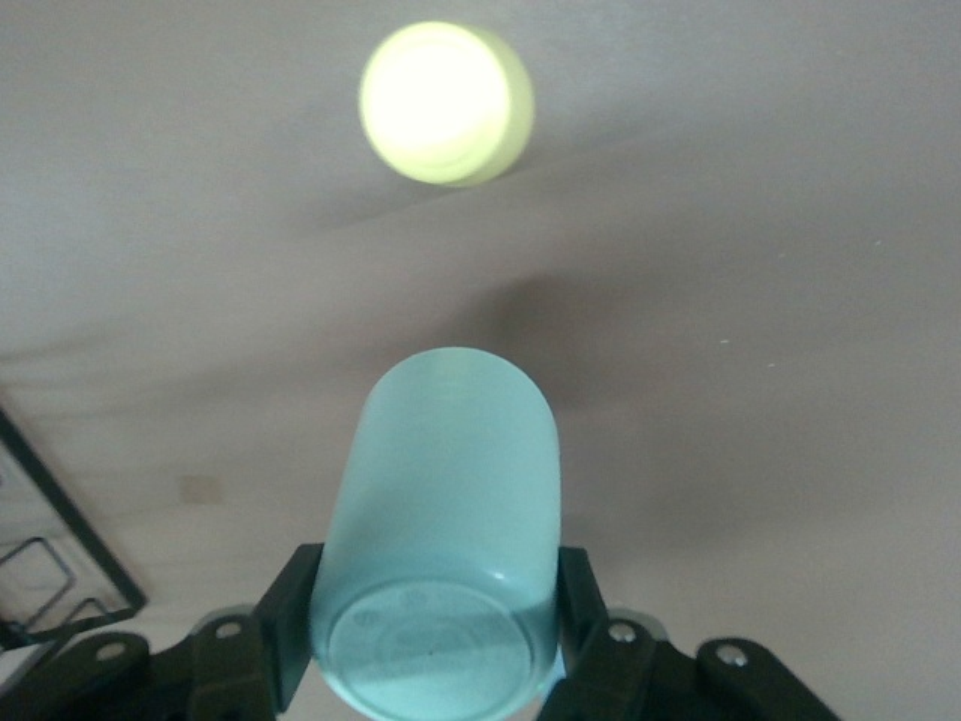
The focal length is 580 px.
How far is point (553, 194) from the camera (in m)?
0.309
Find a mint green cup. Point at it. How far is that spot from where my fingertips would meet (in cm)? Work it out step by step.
Where the fingertips would meet: at (446, 574), depth ≈ 16.4 cm
Mint green cup: at (436, 615), depth ≈ 12.5 cm
Forward = object depth - fingertip depth = 12.5 - 16.4 = -3.9 cm
Right of the fingertips ≈ 0.0 cm
Down from the fingertips ≈ -0.5 cm
Distance = sqrt(forward^2 + right^2 + down^2) = sqrt((-3.9)^2 + 0.0^2 + (-0.5)^2) = 3.9 cm
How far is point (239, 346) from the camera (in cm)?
35.6
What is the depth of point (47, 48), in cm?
29.7
